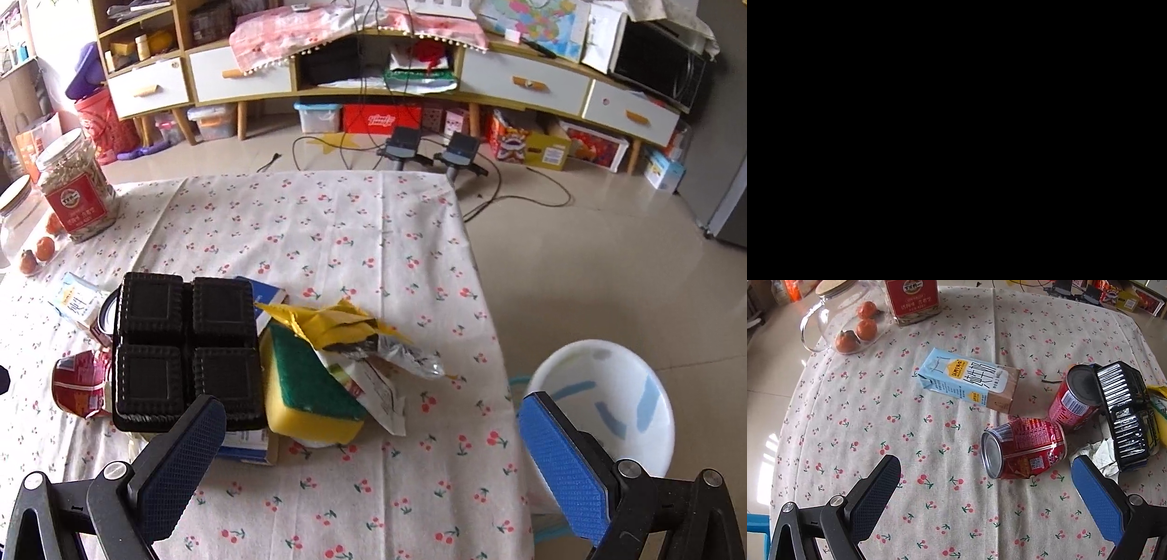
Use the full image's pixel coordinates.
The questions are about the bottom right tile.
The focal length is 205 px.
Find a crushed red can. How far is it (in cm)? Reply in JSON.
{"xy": [1024, 447], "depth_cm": 19.1}
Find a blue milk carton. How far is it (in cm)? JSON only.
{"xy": [968, 380], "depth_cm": 22.1}
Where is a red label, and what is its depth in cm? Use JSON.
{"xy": [910, 280], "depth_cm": 25.4}
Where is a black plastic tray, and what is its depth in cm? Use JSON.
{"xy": [1125, 413], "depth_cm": 16.6}
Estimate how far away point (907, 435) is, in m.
0.220
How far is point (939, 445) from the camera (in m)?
0.221
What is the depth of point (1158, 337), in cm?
110.1
